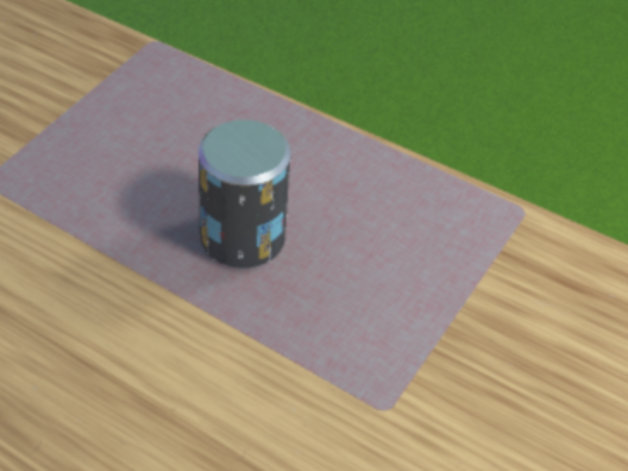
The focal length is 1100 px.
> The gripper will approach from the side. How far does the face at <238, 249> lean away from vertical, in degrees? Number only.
0
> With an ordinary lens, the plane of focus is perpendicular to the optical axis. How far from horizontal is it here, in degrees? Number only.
42
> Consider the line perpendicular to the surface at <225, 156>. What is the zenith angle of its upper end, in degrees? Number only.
0
